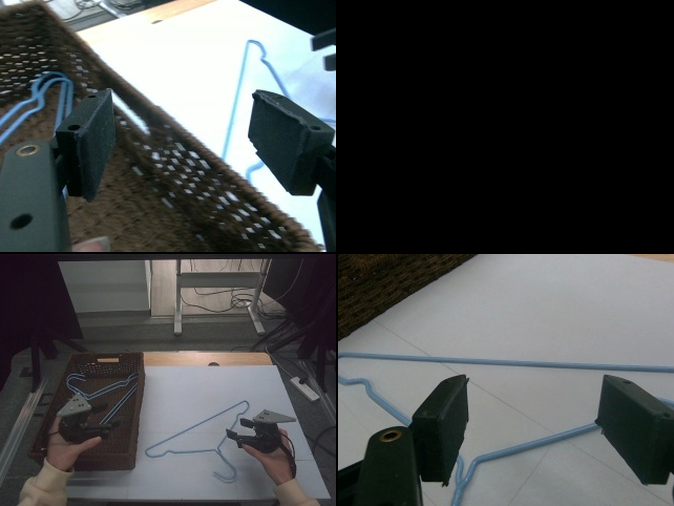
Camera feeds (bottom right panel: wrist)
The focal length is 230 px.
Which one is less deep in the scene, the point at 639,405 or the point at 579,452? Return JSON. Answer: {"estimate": "point at 639,405"}
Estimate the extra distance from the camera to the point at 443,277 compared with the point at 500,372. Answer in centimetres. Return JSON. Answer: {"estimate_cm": 13.7}
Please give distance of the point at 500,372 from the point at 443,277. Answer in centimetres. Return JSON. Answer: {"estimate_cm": 22.6}
